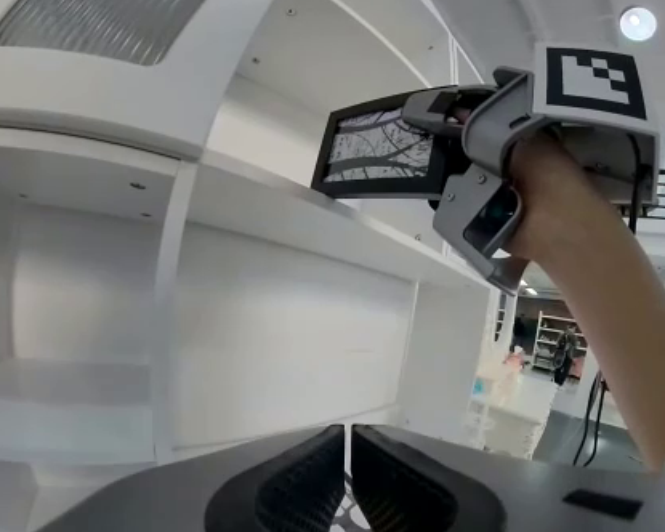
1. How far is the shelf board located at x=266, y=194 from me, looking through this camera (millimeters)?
I'd say 243 mm.
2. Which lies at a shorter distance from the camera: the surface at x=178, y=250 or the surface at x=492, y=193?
Closer: the surface at x=492, y=193
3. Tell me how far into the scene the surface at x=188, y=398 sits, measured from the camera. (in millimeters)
That's 360 mm.
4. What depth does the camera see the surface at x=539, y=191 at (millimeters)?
The surface at x=539, y=191 sits about 110 mm away.
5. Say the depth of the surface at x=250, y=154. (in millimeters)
447 mm.
